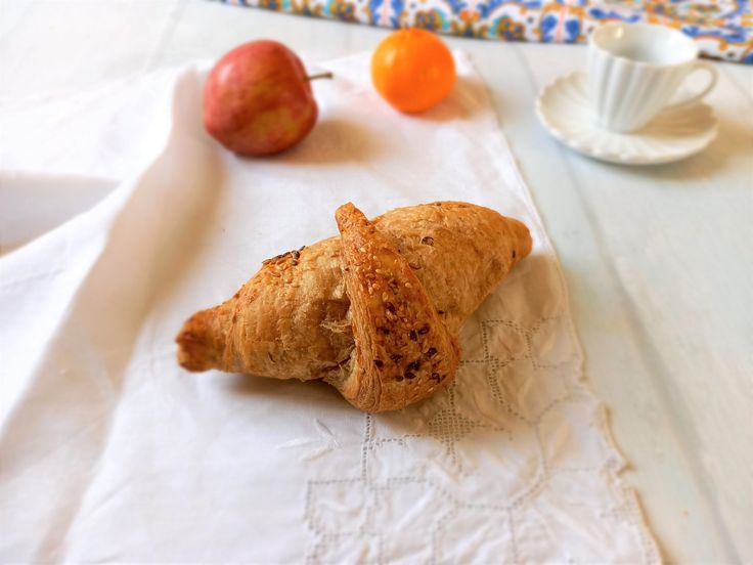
the white saucer distance from lens ... 48.8 centimeters
the croissant @ (363, 303) / pixel (722, 352) distance ... 19.1 centimeters
sensor-to-pixel (33, 446) distance ... 34.4 centimeters
the white teacup distance from lens ... 46.7 centimeters
distance between the orange @ (412, 70) and the white saucer @ (622, 146) ... 14.5 centimeters
point-to-point distance pixel (98, 342)–the red apple @ (259, 99) ... 17.8 centimeters
camera proximity the red apple vs pixel (98, 342) ... pixel (98, 342)
